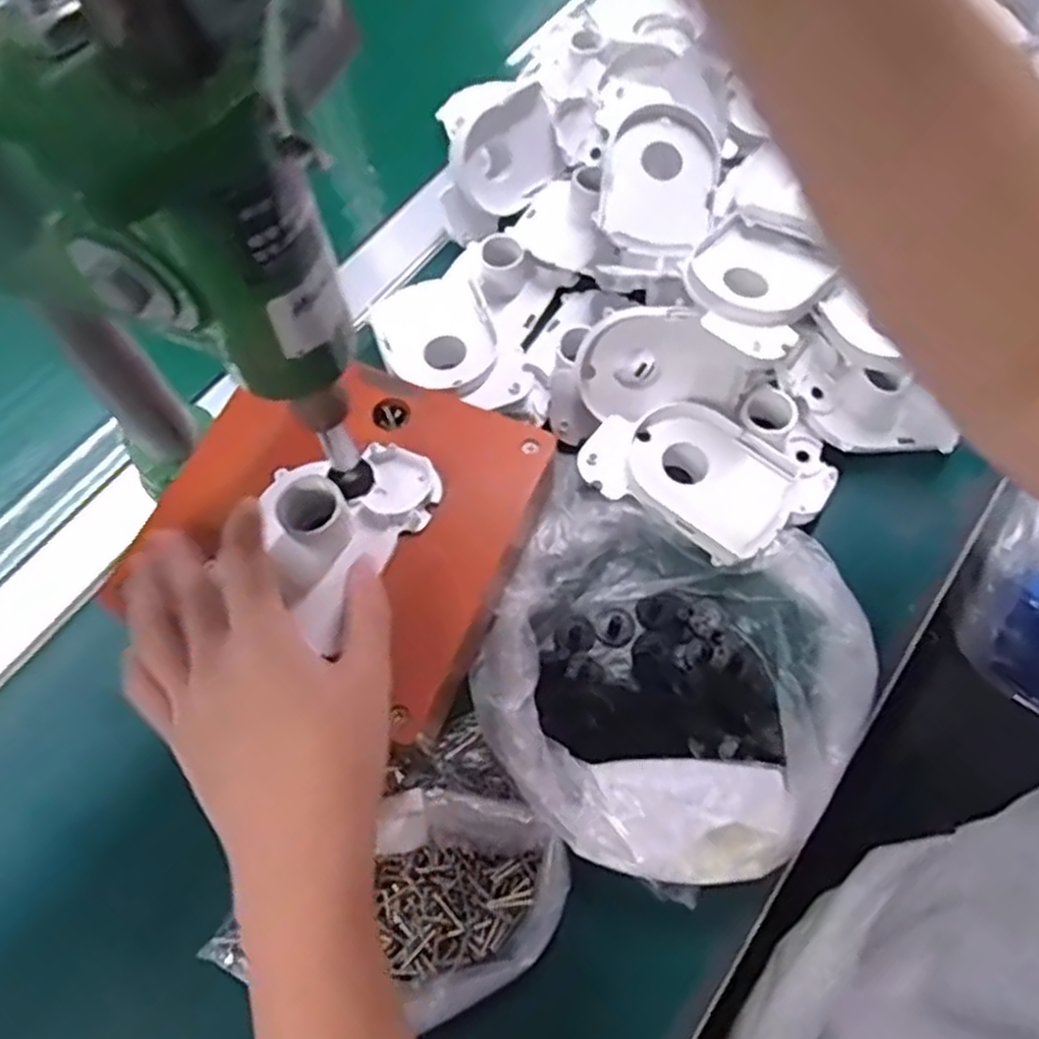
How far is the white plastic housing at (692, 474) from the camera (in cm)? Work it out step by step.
Edge pixels: (609, 417), (813, 519)
Real size: about 11.9 cm
Size in the image = sqrt((813 - 609)^2 + (519 - 417)^2) = 228 px
Focal length: about 780 px
Distance = focal length * real size / size in the image = 780 * 11.9 / 228 = 40.7 cm
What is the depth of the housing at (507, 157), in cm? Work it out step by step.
Edge pixels: (483, 83), (516, 213)
Real size: about 8.5 cm
Size in the image = sqrt((516 - 483)^2 + (213 - 83)^2) = 134 px
Distance = focal length * real size / size in the image = 780 * 8.5 / 134 = 49.5 cm
